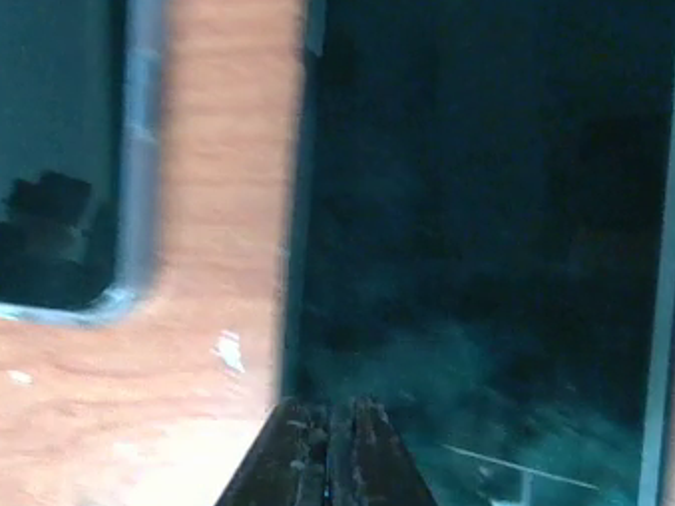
- Distance of the point at (225, 371) from the lens? No need to be exact. Tell me briefly.
- Roughly 18 centimeters from the viewpoint.
- Range to the point at (96, 58)? No need to be exact. Tell me briefly.
- 17 centimeters or so.
- Q: distance between the point at (576, 50) and the point at (68, 447)? No need to be exact. Tell me briefly.
- 15 centimeters or so.
- Say whether the point at (68, 447) sits closer to the lens than the point at (365, 383) does. Answer yes or no.
- no
- Give me the range from the camera to the point at (224, 439). No need to be exact. Tell me briefly.
- 18 centimeters from the camera.
- Is the point at (393, 204) less than 40 centimeters away from where the picture was taken? Answer yes or no.
- yes
- From the camera, how far is the point at (576, 50)? No need to be exact. Tell me briefly.
- Maybe 14 centimeters.
